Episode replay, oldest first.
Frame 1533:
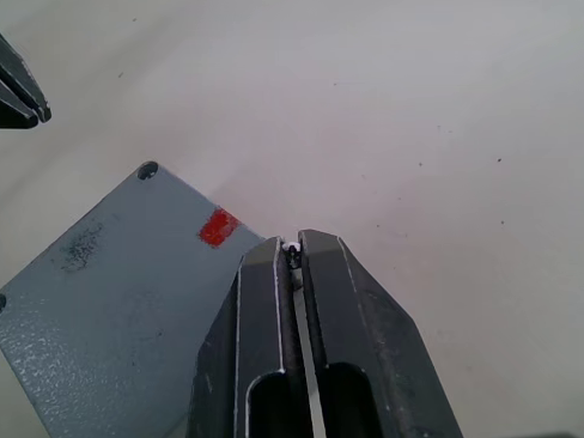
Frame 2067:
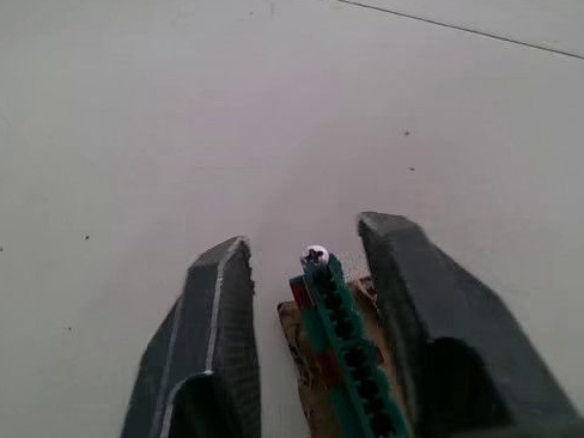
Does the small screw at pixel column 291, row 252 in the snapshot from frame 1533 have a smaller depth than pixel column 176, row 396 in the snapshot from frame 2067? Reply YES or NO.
NO.
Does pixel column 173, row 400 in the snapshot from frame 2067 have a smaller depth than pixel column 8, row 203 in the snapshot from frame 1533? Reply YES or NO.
YES.
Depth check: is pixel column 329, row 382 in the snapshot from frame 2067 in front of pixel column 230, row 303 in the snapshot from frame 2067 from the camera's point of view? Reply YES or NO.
NO.
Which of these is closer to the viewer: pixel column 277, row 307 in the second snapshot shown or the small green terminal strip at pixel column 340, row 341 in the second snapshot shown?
The small green terminal strip at pixel column 340, row 341 in the second snapshot shown.
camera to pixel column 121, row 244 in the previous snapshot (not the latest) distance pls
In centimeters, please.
About 12.9 centimetres.
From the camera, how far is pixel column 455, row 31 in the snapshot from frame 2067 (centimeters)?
About 18.0 centimetres.
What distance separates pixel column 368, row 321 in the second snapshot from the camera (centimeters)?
About 11.5 centimetres.
